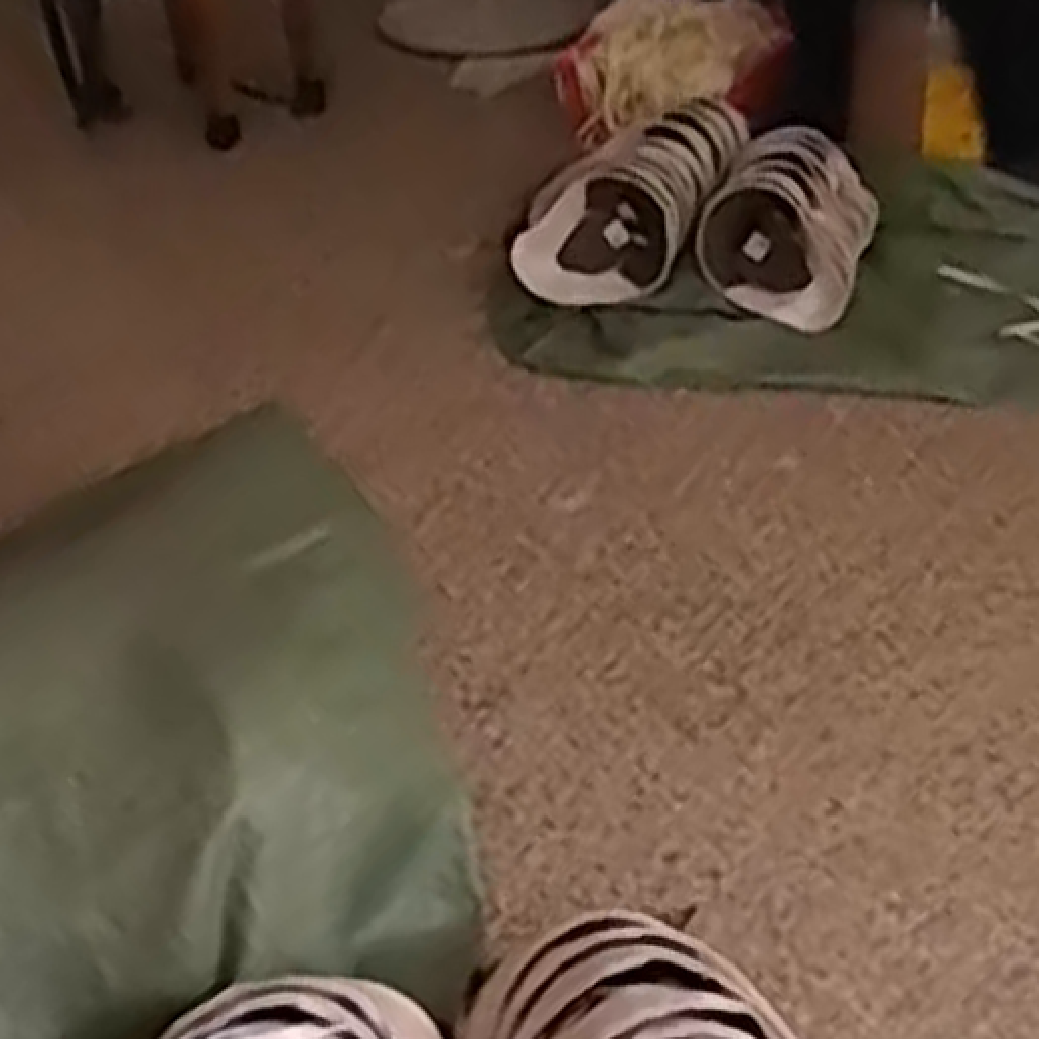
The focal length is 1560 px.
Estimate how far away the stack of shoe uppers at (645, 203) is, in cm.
188.9
